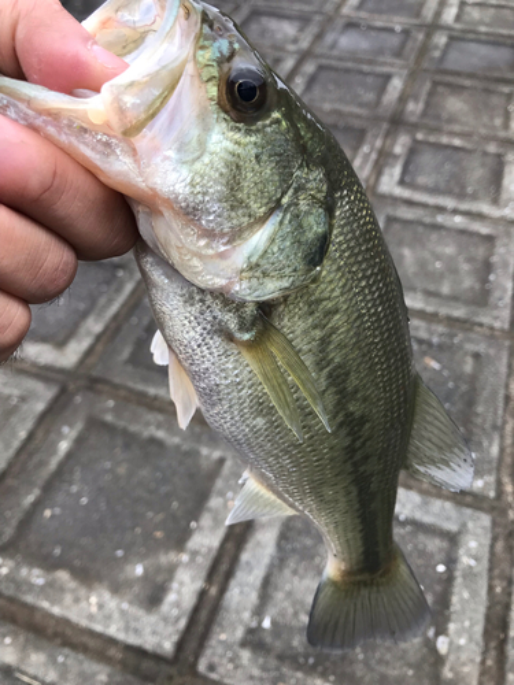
- The caudal fin at column 368, row 607 — real length? Answer in a sentence.
- I make the caudal fin at column 368, row 607 about 4.0 centimeters.
- Please report the distance between the lens and the caudal fin at column 368, row 607. Tell me briefly.
- Roughly 25.3 centimeters.
